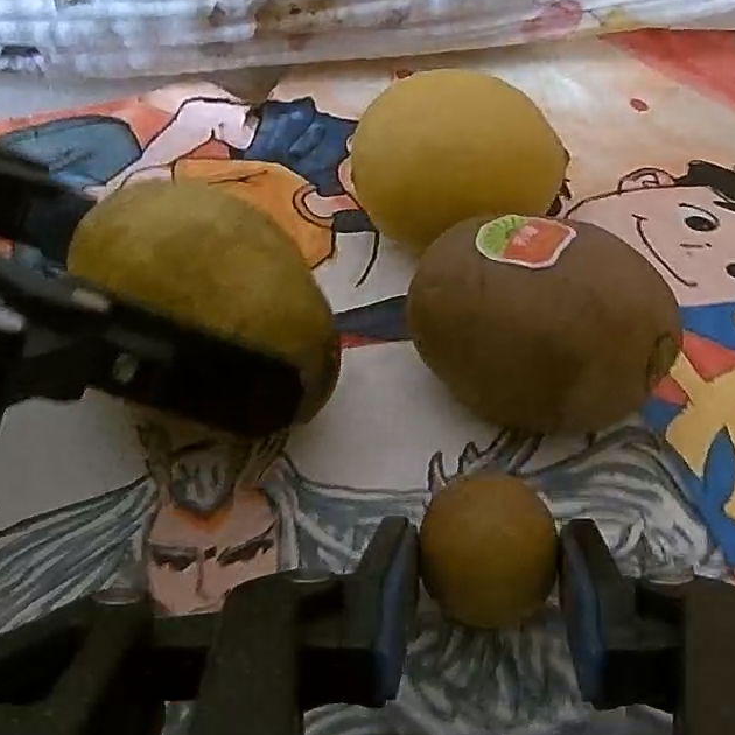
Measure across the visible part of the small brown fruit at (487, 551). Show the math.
True span ≈ 2.6 cm
Edge pixels: (487, 473), (487, 629)
Span in pixels = 629 - 473 = 156 px
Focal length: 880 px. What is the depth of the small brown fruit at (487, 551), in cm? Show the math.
Distance from the camera = focal length × true span / span in pixels = 880 × 2.6 / 156 = 14.7 cm
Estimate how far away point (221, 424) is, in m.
0.162
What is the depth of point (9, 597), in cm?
15.6
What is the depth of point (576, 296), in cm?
18.4
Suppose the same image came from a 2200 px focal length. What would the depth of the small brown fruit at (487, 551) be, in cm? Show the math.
Distance from the camera = focal length × true span / span in pixels = 2200 × 2.6 / 156 = 36.7 cm
